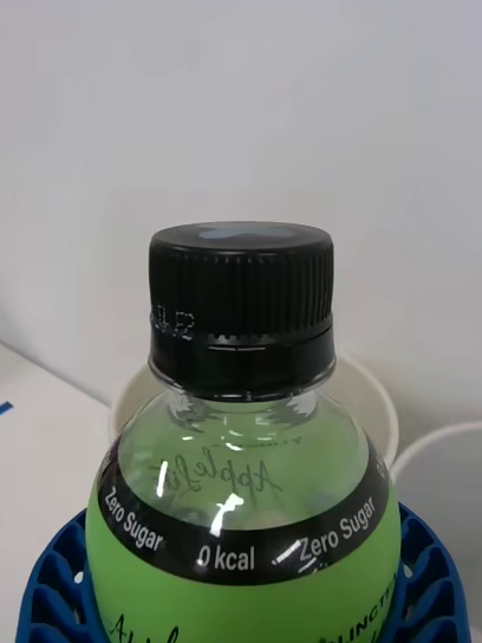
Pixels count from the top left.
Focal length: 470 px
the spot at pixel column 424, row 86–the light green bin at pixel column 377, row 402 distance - 8.3 inches
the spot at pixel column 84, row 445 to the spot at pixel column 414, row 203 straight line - 19.5 inches
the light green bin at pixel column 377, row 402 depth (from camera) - 13.7 inches
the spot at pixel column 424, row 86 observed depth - 10.8 inches
